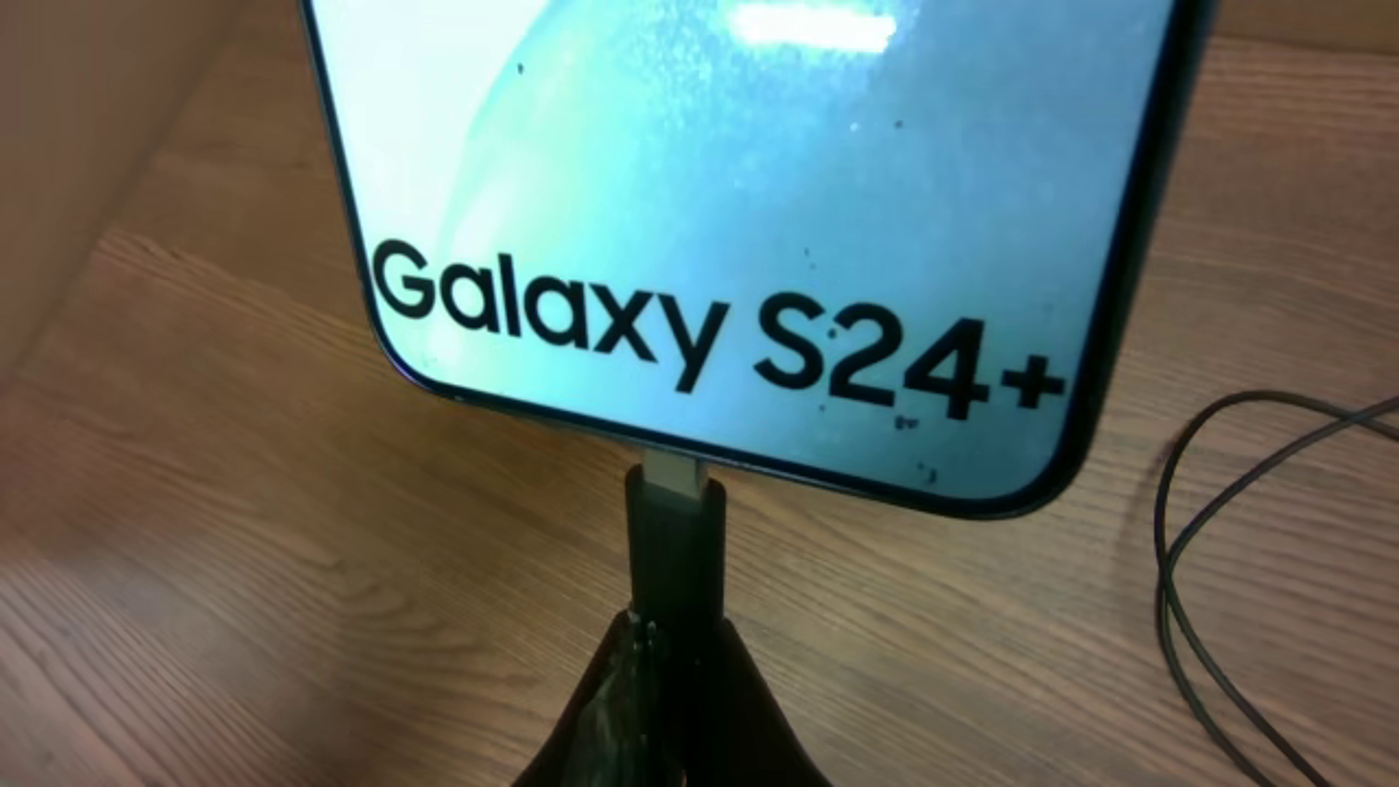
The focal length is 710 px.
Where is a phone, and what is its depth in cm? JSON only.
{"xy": [750, 228], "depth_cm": 5.9}
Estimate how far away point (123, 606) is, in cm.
56.2
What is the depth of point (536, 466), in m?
0.49
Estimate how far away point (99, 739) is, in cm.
53.2
